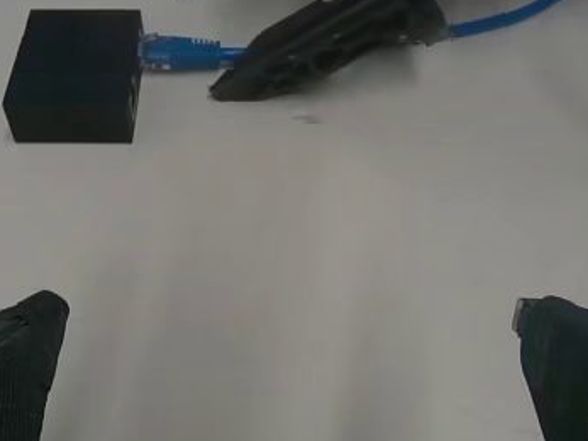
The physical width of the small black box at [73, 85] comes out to 4.6 cm.
